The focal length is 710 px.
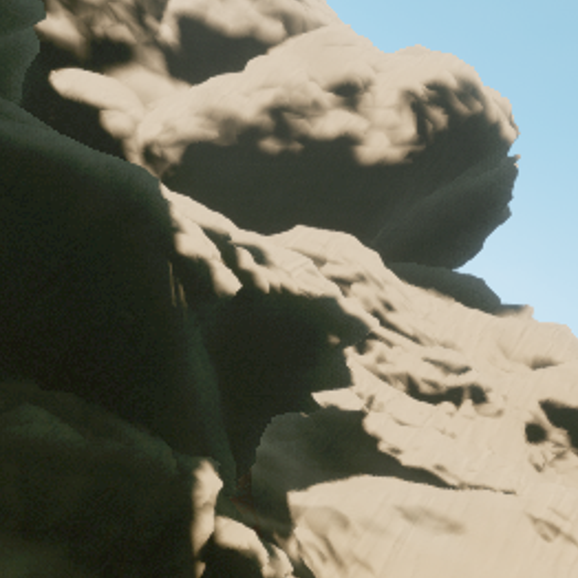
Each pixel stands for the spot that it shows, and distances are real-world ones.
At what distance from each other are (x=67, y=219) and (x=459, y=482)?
116 feet

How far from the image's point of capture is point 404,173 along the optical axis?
8739 cm

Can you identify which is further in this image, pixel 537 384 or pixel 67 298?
pixel 537 384

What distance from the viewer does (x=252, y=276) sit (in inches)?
1422

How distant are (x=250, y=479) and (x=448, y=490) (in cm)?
1648

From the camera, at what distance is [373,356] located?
6436cm

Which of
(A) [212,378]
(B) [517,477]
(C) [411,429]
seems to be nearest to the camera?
(A) [212,378]

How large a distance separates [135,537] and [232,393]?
16.0 m

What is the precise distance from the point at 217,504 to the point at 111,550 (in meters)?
7.41

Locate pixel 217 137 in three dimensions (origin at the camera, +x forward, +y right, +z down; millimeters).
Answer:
(84532, -8717, -16354)

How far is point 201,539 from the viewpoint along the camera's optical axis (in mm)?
24254

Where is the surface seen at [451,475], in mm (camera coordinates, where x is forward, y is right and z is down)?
(51674, 11305, 13548)

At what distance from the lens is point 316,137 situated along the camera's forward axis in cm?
8604

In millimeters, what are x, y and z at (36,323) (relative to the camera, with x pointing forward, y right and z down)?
(26616, -9867, 1305)

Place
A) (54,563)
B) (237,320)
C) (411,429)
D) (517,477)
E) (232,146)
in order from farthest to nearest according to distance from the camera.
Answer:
(232,146) > (411,429) > (517,477) > (237,320) > (54,563)

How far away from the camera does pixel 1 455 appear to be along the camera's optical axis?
19997mm

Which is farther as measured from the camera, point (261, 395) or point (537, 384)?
point (537, 384)

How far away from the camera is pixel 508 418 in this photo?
5942 cm

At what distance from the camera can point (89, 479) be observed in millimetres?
22079

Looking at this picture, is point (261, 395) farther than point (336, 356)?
No

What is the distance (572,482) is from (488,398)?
348 inches

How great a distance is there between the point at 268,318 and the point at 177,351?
9560 mm

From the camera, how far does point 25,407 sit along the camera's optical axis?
22947 millimetres
